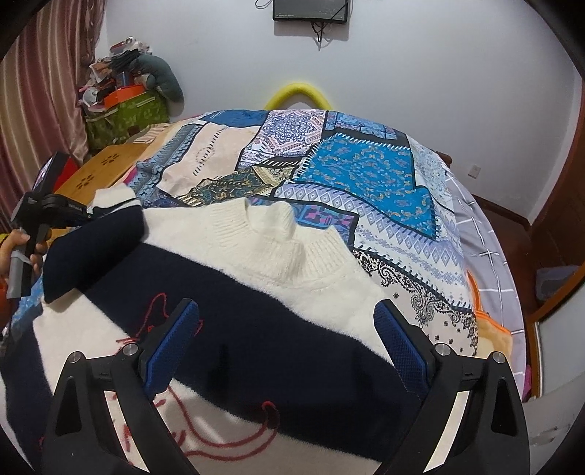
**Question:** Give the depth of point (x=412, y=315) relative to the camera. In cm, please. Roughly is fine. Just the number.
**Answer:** 21

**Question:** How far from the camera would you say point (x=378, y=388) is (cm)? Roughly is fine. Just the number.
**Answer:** 15

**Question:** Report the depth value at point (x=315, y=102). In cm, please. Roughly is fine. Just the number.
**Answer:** 115

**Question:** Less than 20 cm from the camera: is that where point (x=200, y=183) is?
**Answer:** no

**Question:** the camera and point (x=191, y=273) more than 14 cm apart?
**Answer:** yes

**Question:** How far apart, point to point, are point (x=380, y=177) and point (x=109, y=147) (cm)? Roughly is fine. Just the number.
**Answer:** 101

